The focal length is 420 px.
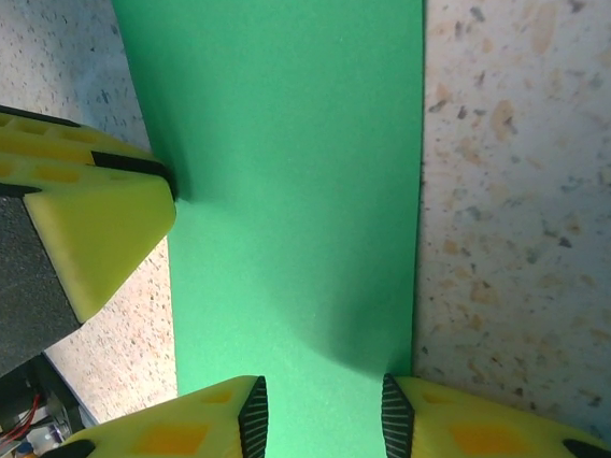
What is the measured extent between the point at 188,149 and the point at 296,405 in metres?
0.082

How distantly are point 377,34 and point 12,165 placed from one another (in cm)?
8.6

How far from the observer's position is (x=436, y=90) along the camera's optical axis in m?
0.069

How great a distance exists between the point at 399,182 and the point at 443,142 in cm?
1.1

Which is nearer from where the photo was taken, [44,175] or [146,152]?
[44,175]

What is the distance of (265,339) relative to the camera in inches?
4.91

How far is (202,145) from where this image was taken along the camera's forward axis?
0.392ft

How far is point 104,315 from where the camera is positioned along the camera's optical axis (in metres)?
0.232

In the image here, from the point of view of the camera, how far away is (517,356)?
0.236ft

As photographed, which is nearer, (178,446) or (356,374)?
(178,446)

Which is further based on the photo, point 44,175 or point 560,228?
point 44,175

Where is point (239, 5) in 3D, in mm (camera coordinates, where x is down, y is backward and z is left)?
(-50, -95, 15)

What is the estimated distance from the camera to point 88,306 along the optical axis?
10.2 cm

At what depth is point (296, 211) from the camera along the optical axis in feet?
0.329

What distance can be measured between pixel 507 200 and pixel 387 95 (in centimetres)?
2.8

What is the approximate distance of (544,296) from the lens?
2.59 inches

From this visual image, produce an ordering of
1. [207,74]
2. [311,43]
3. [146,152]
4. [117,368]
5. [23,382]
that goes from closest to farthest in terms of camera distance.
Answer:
[311,43] → [207,74] → [146,152] → [117,368] → [23,382]

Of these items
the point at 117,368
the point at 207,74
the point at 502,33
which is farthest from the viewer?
the point at 117,368

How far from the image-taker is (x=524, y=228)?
0.214ft

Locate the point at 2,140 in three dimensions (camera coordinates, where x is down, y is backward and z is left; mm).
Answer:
(-24, -116, 82)

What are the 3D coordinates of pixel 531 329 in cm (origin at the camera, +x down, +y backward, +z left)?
(1.7, -6.9, -3.8)
